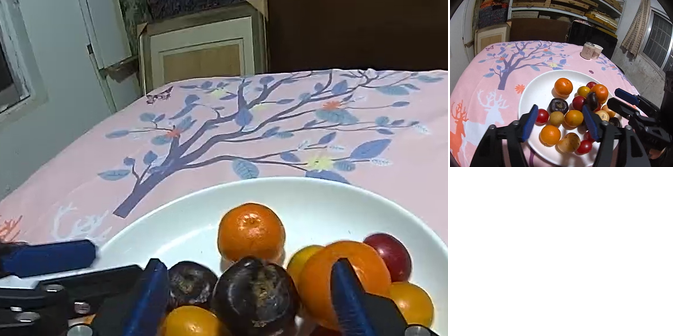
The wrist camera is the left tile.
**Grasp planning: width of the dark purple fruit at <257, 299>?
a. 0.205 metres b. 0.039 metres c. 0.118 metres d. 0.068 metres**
b

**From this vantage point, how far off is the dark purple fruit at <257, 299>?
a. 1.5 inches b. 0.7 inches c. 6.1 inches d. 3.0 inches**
c

